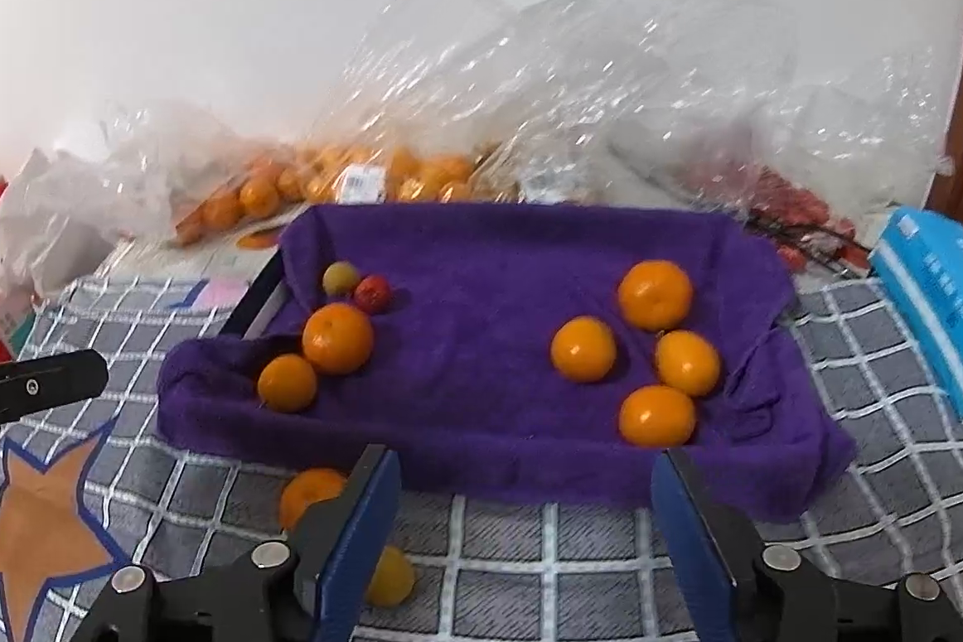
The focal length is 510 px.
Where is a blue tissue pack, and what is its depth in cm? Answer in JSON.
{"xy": [914, 253], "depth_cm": 27.6}
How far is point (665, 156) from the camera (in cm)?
34.5
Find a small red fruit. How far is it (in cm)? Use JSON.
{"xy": [371, 295], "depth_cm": 31.1}
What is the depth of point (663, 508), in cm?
10.2
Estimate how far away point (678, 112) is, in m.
0.312
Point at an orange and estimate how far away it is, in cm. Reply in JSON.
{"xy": [651, 295], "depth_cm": 28.3}
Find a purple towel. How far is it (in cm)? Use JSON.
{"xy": [458, 388], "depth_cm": 27.4}
